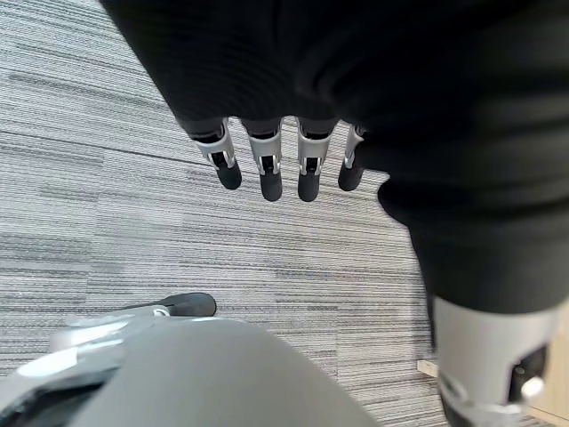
A straight line from the surface at column 97, row 405 to the surface at column 329, row 238 would be 21.1 inches long.
Depth comparison of the surface at column 430, row 307 and the surface at column 97, row 405: the farther is the surface at column 97, row 405.
Relative to the camera, the surface at column 329, row 238 sits at a depth of 25.3 inches.
Seen from the camera, of the surface at column 13, row 345 and the surface at column 205, row 123 the further one is the surface at column 13, row 345.
Straight-line distance, the surface at column 508, row 412 to the surface at column 13, row 345: 24.9 inches.
The offset in depth of the surface at column 51, row 114 relative to the surface at column 508, row 412 is 15.7 inches.
